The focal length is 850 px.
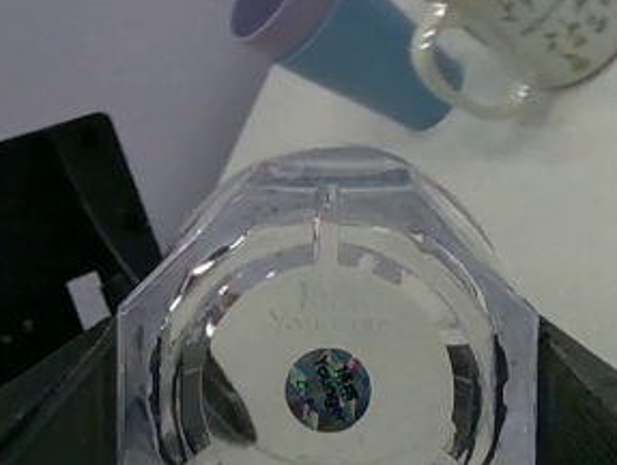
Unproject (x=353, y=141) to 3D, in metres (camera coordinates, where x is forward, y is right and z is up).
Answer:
(0.689, 0.037, 0.075)

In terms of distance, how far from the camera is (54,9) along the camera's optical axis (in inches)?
31.39

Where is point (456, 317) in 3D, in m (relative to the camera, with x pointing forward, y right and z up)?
(0.116, 0.020, -0.012)

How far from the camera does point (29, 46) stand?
0.790m

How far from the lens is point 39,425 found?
0.320ft

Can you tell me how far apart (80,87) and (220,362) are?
0.748m

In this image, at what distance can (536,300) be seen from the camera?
0.473 metres

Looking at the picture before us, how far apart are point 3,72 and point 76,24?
83 mm

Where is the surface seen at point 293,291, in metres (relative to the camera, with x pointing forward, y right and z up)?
(0.115, -0.002, -0.008)

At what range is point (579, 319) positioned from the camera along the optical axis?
44.5cm

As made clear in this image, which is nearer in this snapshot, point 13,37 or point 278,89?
point 13,37

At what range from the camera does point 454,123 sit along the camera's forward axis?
0.596 meters

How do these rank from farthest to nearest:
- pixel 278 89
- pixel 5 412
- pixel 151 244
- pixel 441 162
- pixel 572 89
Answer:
pixel 278 89, pixel 441 162, pixel 572 89, pixel 151 244, pixel 5 412

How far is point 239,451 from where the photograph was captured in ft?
0.390

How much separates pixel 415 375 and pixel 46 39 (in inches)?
29.78

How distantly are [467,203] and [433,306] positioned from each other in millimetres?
445

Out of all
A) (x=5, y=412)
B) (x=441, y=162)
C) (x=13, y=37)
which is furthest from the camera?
(x=13, y=37)

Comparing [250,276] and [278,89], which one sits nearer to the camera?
[250,276]

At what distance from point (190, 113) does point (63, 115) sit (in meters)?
0.131

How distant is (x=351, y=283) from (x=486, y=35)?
401mm

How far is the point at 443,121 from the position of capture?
607 mm

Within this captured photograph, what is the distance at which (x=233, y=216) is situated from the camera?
4.61 inches

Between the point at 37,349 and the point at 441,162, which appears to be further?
the point at 441,162
